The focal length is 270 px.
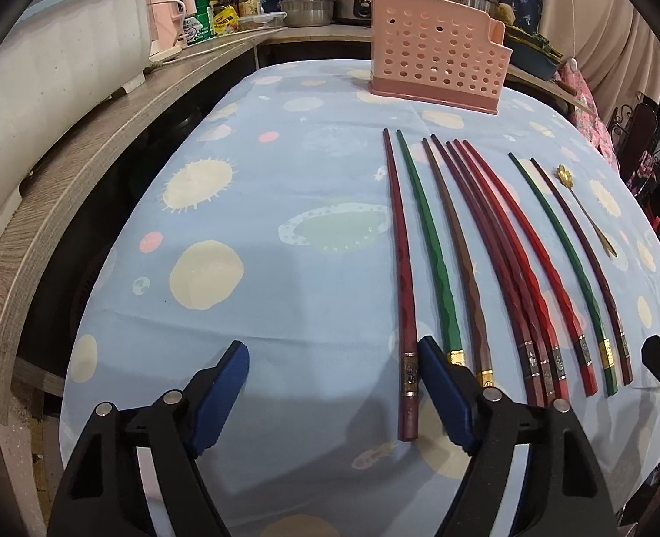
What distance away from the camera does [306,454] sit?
0.307 feet

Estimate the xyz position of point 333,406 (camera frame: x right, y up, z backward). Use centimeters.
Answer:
(0.2, -6.0, -10.6)

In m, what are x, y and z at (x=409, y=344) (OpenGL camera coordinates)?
(0.038, -0.036, -0.119)

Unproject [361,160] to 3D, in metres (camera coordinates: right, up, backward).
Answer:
(0.024, 0.085, -0.197)

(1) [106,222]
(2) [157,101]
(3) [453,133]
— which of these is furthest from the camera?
(1) [106,222]

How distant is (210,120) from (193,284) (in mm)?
228

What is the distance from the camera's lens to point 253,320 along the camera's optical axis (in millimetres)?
128

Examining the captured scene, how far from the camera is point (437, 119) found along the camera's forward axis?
245 mm

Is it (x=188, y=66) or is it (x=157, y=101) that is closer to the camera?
(x=157, y=101)

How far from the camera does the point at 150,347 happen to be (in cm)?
11.8

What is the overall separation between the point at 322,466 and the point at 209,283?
111mm

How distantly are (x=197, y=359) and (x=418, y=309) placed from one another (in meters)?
0.115

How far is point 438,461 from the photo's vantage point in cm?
8.8

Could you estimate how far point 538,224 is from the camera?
16.2cm

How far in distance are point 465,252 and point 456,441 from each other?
111mm

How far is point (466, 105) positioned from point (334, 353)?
348 mm

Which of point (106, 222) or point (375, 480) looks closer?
point (375, 480)

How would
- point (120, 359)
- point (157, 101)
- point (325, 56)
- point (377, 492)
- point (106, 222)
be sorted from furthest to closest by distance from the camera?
1. point (325, 56)
2. point (106, 222)
3. point (157, 101)
4. point (120, 359)
5. point (377, 492)

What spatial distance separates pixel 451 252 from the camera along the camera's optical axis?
5.86 inches

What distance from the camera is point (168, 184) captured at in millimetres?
193

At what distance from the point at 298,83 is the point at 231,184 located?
238 mm

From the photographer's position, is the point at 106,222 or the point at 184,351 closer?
the point at 184,351

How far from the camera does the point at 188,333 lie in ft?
0.405
